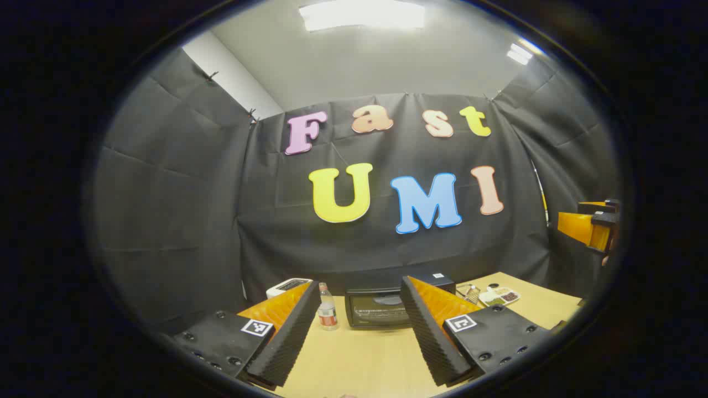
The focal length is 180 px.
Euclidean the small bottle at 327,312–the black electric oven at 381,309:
18.4 centimetres.
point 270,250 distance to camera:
90.4 centimetres.
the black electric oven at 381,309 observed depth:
48.6 centimetres.
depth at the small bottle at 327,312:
49.0 centimetres.
